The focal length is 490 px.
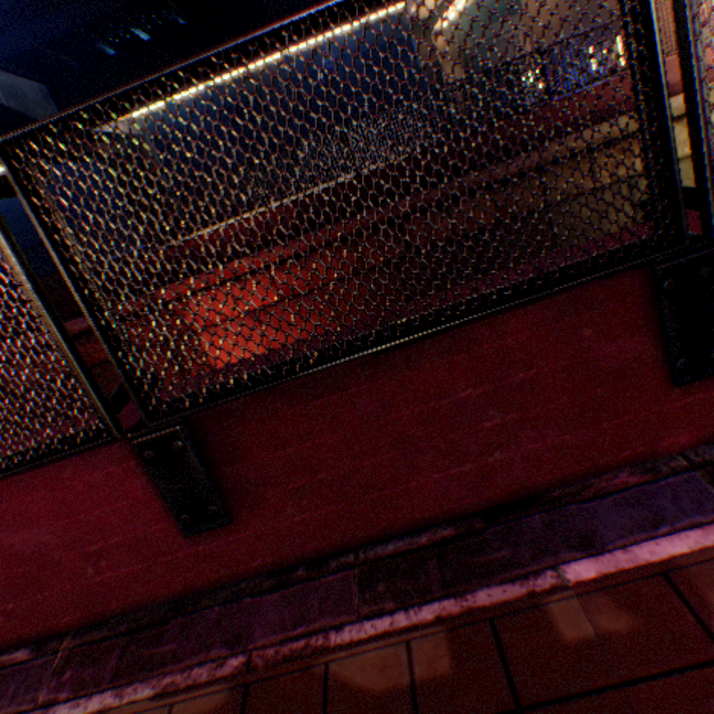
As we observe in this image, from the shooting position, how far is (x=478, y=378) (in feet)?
7.19

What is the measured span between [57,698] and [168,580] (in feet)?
2.13

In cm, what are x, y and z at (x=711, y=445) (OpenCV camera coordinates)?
(163, 39, 234)

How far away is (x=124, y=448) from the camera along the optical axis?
7.50 ft

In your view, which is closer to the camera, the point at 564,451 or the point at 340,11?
the point at 340,11

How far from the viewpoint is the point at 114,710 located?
226 centimetres

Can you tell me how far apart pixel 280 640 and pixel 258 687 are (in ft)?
0.65

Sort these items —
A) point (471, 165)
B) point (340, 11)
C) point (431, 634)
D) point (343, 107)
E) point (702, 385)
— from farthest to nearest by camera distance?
1. point (343, 107)
2. point (471, 165)
3. point (702, 385)
4. point (431, 634)
5. point (340, 11)

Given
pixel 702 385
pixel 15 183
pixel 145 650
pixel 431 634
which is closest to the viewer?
pixel 15 183

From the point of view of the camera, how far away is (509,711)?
174cm

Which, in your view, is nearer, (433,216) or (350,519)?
(350,519)

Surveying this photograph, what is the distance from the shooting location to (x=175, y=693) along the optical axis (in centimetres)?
223

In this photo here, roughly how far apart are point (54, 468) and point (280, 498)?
3.53 ft

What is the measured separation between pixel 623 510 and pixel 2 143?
2.81 metres

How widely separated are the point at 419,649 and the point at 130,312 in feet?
41.5

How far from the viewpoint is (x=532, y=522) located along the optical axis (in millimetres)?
2313

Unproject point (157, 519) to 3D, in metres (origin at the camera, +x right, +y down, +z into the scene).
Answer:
(-0.98, 0.79, 2.45)

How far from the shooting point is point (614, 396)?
225 centimetres

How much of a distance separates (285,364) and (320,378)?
26 cm

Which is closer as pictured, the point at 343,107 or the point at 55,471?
the point at 55,471

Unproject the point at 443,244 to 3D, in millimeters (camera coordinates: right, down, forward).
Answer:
(317, -419, 1763)

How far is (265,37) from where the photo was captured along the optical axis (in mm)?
1472

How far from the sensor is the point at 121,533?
2.48 m
